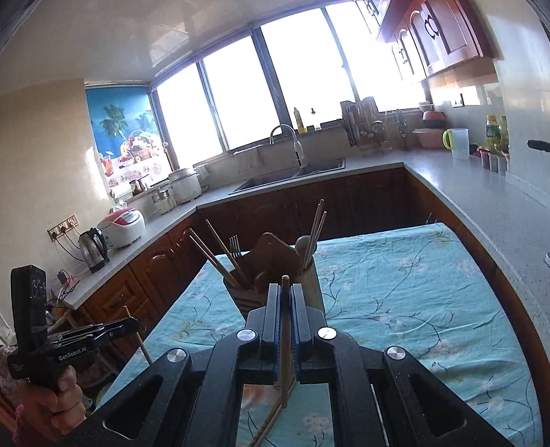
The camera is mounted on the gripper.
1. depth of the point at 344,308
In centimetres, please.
39.9 centimetres
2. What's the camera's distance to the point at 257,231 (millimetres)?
1543 millimetres
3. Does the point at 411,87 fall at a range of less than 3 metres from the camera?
Yes
